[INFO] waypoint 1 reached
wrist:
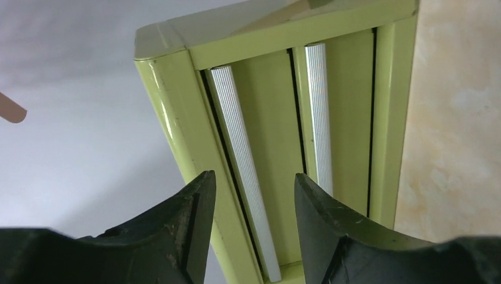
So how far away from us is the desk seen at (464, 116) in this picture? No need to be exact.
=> Around 6 inches.
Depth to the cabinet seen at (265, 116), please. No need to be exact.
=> It's roughly 9 inches from the lens.
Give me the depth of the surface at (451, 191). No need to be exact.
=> Its depth is about 8 inches.
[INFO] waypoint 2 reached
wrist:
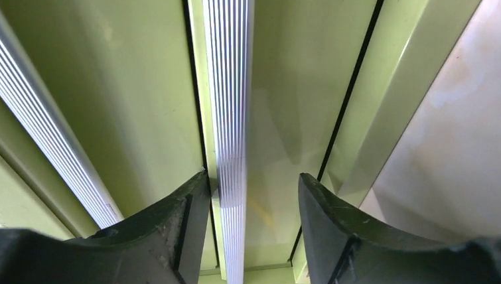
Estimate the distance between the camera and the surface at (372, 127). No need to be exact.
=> The surface at (372, 127) sits about 4 inches away.
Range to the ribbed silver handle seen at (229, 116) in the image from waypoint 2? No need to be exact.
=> It's roughly 4 inches from the lens.
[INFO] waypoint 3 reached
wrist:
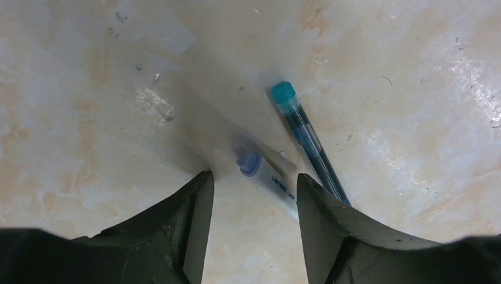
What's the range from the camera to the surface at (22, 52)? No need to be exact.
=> Estimated at 4 inches.
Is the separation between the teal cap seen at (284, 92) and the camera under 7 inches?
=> yes
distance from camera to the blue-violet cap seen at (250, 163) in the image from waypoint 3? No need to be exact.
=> Estimated at 6 inches.
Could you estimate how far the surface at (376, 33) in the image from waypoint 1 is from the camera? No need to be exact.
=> It's about 8 inches away.
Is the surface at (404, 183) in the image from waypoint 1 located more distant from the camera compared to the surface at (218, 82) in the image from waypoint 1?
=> yes
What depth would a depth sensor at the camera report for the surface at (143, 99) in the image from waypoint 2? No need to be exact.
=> Somewhere near 4 inches.
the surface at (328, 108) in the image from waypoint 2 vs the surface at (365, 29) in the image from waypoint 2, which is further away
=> The surface at (328, 108) in the image from waypoint 2.
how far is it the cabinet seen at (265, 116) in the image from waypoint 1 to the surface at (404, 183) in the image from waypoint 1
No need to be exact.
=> approx 5 inches
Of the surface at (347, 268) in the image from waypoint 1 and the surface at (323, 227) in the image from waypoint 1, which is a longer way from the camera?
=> The surface at (323, 227) in the image from waypoint 1, it's more distant.
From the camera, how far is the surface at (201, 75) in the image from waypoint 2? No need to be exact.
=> Estimated at 4 inches.
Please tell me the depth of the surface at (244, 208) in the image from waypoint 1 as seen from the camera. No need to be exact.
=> 10 inches from the camera.
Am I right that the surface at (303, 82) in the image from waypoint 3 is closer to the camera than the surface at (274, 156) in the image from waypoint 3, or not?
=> yes
